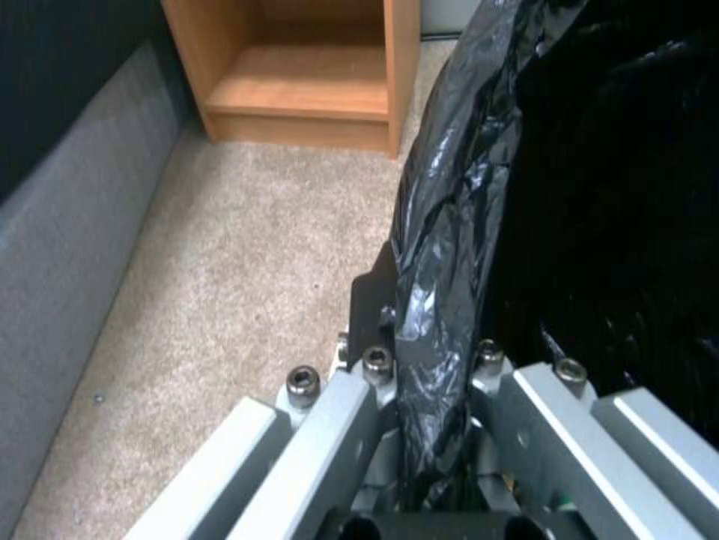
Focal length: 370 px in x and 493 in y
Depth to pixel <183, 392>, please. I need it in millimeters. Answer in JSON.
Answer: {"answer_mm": 457}
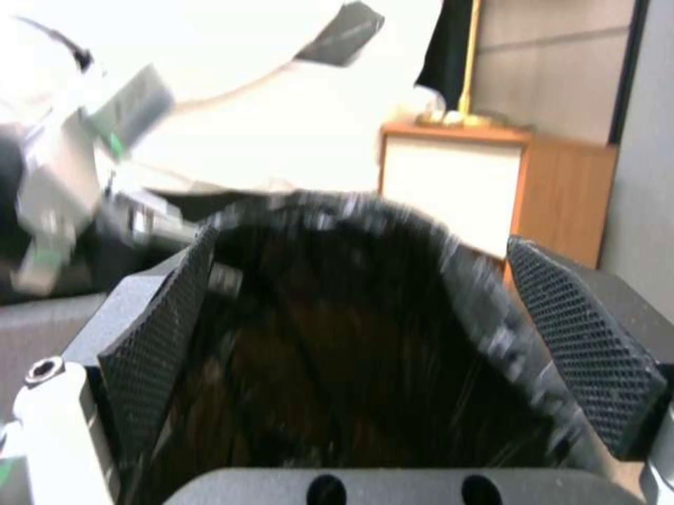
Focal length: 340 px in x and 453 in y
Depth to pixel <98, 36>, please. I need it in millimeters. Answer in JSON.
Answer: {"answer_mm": 476}
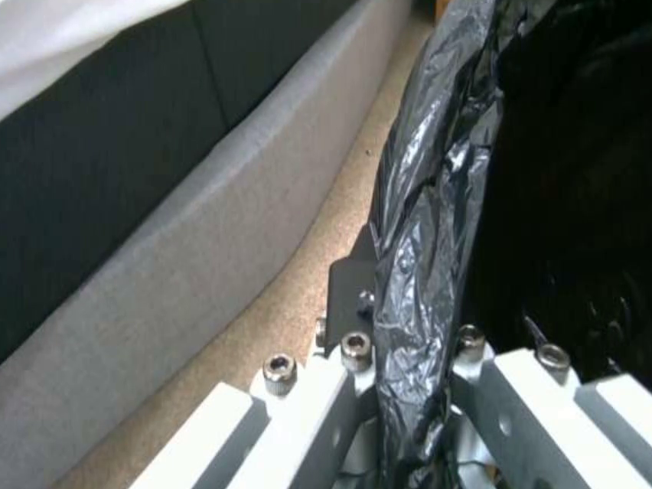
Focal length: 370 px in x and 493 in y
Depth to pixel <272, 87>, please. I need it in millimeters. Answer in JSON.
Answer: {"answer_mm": 495}
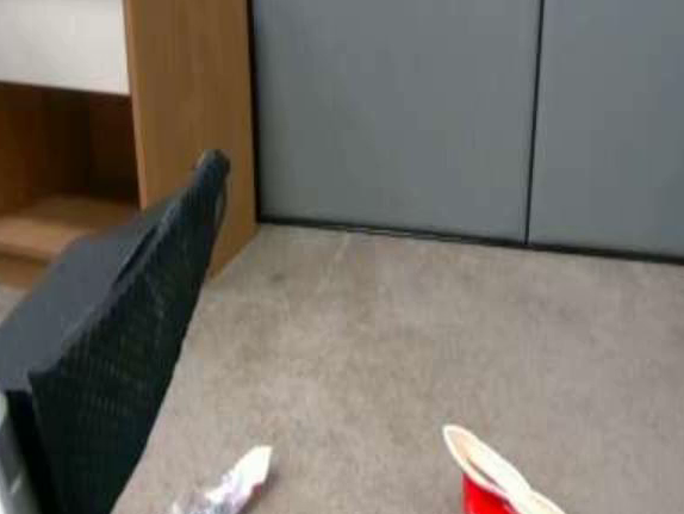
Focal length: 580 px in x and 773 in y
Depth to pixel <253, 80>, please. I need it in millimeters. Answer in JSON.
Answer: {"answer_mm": 1195}
